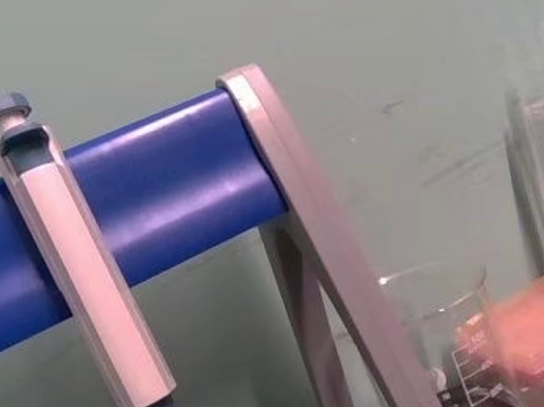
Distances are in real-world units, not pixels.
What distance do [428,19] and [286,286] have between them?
0.26m

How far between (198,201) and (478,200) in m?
0.33

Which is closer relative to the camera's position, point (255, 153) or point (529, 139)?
point (255, 153)

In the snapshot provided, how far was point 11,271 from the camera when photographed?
24.5 centimetres

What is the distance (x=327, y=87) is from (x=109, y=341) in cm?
30.3

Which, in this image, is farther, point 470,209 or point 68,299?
point 470,209

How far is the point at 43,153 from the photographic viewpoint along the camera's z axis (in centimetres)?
23.6

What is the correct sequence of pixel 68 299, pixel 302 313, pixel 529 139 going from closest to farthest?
pixel 68 299 → pixel 302 313 → pixel 529 139

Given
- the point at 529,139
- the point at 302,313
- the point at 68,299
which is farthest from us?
the point at 529,139

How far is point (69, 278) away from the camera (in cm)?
23.2

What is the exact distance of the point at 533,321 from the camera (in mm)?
456

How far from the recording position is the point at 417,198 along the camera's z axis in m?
0.51

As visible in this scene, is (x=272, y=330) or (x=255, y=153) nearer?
(x=255, y=153)

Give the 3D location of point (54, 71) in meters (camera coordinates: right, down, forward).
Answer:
(-0.142, -0.086, 0.418)

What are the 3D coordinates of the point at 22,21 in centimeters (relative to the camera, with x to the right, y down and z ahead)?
(-16.0, -11.6, 41.2)

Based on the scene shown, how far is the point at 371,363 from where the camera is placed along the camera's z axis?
1.006ft

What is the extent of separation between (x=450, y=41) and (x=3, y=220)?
1.301 ft

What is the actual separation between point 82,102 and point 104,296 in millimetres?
224

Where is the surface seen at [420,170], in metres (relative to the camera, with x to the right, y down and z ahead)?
(0.122, -0.027, 0.509)

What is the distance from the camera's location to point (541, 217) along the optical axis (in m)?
0.55

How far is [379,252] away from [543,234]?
0.17 m

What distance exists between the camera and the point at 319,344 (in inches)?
16.18

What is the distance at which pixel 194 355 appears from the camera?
43.9 centimetres
